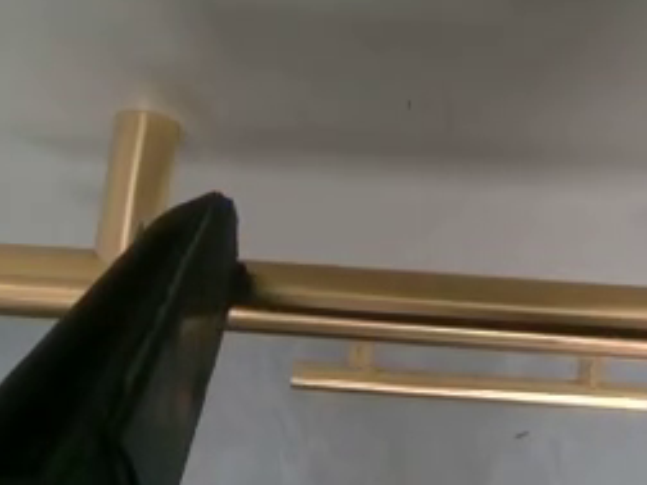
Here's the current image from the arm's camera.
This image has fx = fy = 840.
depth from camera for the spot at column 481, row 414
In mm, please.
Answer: around 516 mm
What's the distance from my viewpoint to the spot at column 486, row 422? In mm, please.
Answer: around 515 mm
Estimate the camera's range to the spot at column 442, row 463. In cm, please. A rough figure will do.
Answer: around 52 cm
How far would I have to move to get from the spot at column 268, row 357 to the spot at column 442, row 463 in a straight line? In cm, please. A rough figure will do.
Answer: around 13 cm
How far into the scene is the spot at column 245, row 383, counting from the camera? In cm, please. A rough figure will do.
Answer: around 56 cm
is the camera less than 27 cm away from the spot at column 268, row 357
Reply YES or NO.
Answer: NO
